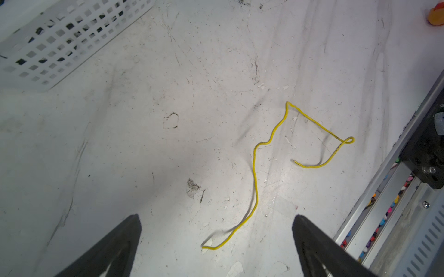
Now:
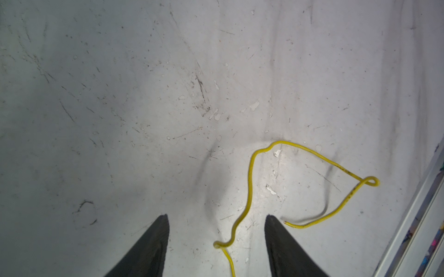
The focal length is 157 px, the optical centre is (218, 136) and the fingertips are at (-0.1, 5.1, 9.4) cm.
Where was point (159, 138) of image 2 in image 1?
[226, 89]
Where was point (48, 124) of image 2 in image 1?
[164, 63]
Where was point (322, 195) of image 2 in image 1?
[319, 153]
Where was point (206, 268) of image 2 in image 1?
[238, 178]
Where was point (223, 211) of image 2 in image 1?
[255, 143]
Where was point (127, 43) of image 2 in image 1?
[220, 33]
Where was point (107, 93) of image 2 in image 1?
[202, 56]
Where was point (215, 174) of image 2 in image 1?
[255, 120]
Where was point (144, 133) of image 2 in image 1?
[218, 83]
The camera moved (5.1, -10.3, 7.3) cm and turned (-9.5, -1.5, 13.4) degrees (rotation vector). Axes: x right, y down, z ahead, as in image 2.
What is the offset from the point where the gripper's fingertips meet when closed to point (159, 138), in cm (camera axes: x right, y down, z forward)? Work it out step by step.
In image 1: (226, 89)
Lens distortion: small
Corrected for the turn = (226, 89) rotated by (9.5, 1.5, -13.4) degrees = (216, 58)
Parallax in y = 58 - 138 = -80 px
Pixels from centre = 58 - 136 = -78 px
Depth = (focal length × move down - pixels from centre × move ahead) / parallax = (157 × (-10.3) - (-78) × 7.3) / (-80) = (-1617.1 - (-569.4)) / (-80) = -1047.7 / (-80) = 13.1 cm
Right of the camera = (x - centre x) × depth / focal length = (159 - 218) × 13.1 / 157 = -4.9 cm
Down from the camera = (y - centre y) × depth / focal length = (138 - 136) × 13.1 / 157 = 0.2 cm
From the fingertips = (right, down, depth) - fingertips = (-4.9, 0.2, 13.1) - (-0.1, 5.1, 9.4) = (-4.8, -4.9, 3.7) cm
Would the fingertips close on that exact spot? no
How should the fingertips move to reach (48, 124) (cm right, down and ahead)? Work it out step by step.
In image 1: (164, 63)
Lens distortion: small
Corrected for the turn = (164, 63) rotated by (9.5, 1.5, -13.4) degrees = (144, 46)
Parallax in x = 144 - 48 = 96 px
Pixels from centre = 144 - 218 = -74 px
Depth = (focal length × move right - pixels from centre × move ahead) / parallax = (157 × 5.1 - (-74) × 7.3) / 96 = (800.7 - (-540.2)) / 96 = 1340.9 / 96 = 14.0 cm
Right of the camera = (x - centre x) × depth / focal length = (48 - 218) × 14.0 / 157 = -15.2 cm
Down from the camera = (y - centre y) × depth / focal length = (124 - 136) × 14.0 / 157 = -1.1 cm
From the fingertips = (right, down, depth) - fingertips = (-15.2, -1.1, 14.0) - (-0.1, 5.1, 9.4) = (-15.1, -6.2, 4.6) cm
Would the fingertips close on that exact spot? no
